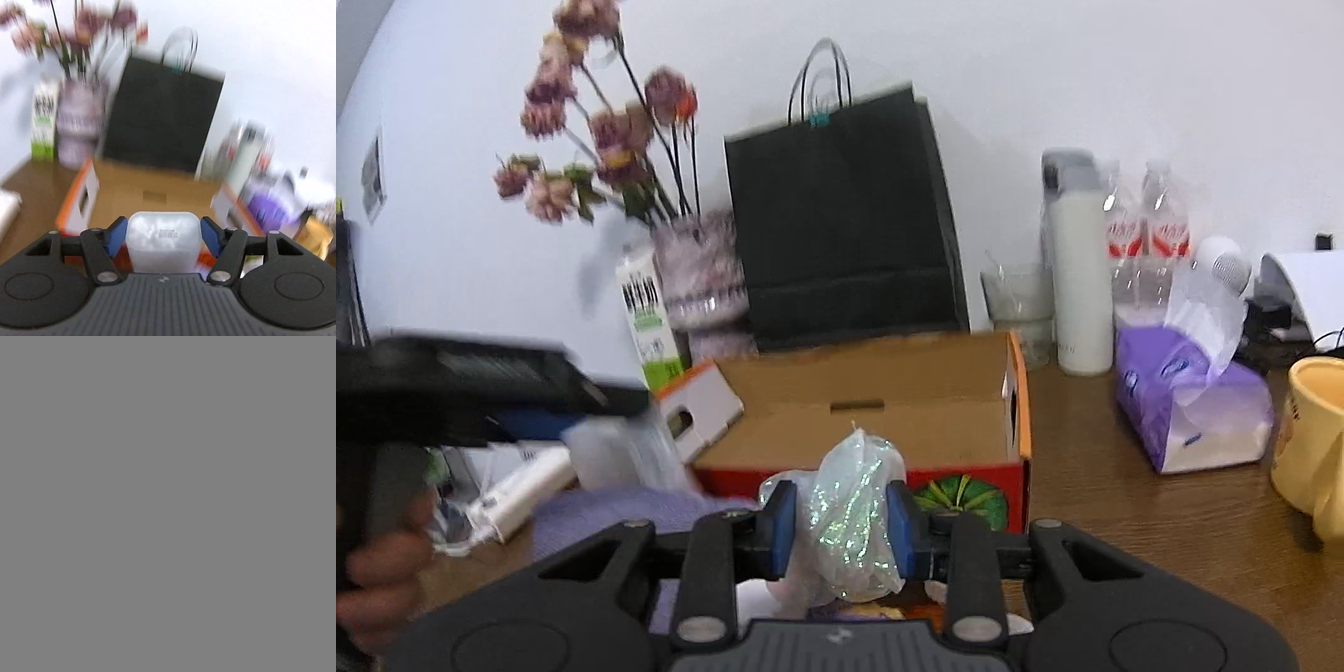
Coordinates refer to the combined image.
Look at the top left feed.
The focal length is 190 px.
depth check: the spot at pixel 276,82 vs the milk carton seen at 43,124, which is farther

the spot at pixel 276,82

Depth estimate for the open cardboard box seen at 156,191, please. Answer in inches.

about 18.4 in

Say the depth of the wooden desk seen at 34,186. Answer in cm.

about 36.2 cm

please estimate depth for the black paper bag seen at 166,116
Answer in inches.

about 18.3 in

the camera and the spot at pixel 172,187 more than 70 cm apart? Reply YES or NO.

NO

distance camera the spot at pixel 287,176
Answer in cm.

about 67.2 cm

